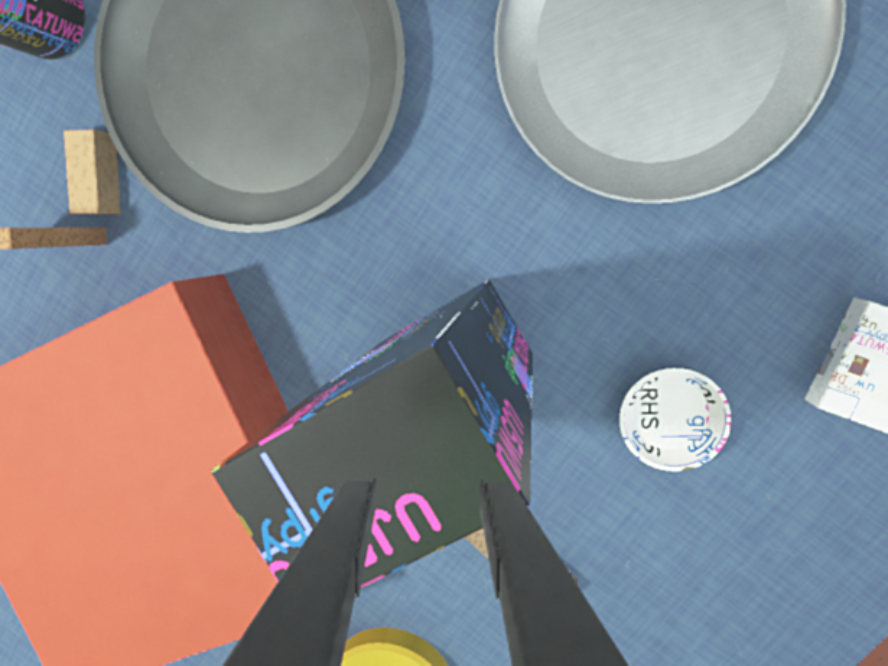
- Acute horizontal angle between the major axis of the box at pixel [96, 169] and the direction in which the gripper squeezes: 90 deg
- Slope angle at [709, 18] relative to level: 0 deg
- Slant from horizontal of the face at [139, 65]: 27 deg
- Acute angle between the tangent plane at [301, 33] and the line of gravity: 90 deg
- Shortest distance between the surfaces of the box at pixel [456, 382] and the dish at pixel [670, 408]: 5.8 cm
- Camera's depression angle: 78 deg
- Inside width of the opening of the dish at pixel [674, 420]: 5.7 cm
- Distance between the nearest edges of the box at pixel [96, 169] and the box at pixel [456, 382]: 19.5 cm
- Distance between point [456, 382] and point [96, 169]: 33.0 cm
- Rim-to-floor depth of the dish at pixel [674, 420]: 1.2 cm
